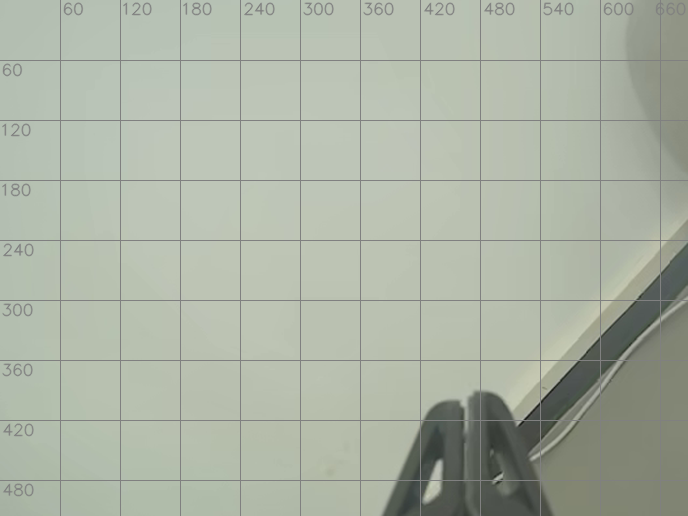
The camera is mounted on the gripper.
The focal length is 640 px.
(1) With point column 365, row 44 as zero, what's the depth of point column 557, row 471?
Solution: By about 14.7 cm.
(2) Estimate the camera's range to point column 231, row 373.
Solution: It's 77.6 cm away.
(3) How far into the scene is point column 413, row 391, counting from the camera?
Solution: 79.7 cm.
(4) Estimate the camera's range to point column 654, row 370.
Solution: Estimated at 70.6 cm.
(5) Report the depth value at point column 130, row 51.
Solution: Looks like 61.6 cm.
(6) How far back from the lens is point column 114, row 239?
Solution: Somewhere near 69.6 cm.
